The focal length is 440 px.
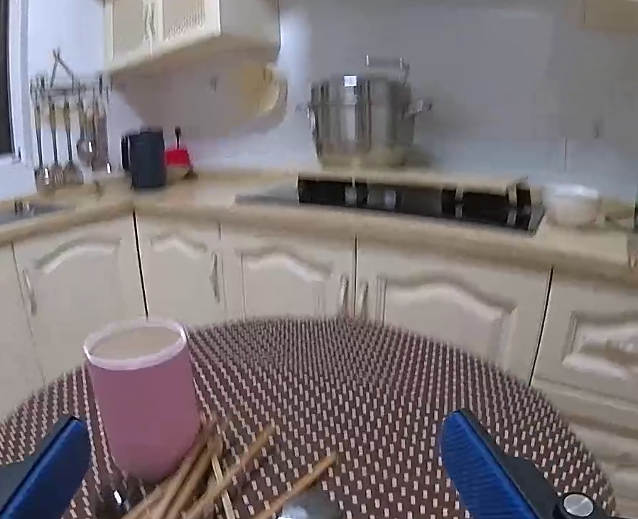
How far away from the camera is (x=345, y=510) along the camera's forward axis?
0.277m

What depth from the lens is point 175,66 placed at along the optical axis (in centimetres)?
170.2

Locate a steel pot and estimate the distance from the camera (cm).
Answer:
(362, 119), 106.9 cm

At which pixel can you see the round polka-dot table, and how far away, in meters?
(405,421), 0.380 meters

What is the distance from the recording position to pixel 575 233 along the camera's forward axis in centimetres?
79.2

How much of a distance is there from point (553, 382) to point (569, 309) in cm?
14.7

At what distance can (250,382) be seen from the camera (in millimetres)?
449

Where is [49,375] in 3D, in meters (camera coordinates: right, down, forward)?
(-0.812, 0.345, 1.116)

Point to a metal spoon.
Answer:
(310, 510)

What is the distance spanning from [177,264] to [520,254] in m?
0.940

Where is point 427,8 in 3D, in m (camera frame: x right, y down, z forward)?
(0.363, -0.794, 1.206)

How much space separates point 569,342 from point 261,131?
1.361 metres

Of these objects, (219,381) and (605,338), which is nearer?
(219,381)

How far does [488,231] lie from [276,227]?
477 millimetres

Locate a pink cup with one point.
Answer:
[141,397]

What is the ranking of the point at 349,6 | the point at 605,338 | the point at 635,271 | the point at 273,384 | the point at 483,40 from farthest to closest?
the point at 349,6, the point at 483,40, the point at 605,338, the point at 635,271, the point at 273,384

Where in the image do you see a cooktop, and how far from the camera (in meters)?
(418, 202), 1.028 meters

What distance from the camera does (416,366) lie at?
1.579 ft

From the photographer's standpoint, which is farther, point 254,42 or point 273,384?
point 254,42

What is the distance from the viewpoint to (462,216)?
0.928 m

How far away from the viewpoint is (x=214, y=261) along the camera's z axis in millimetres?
1156

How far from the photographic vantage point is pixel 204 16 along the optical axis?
1293 millimetres
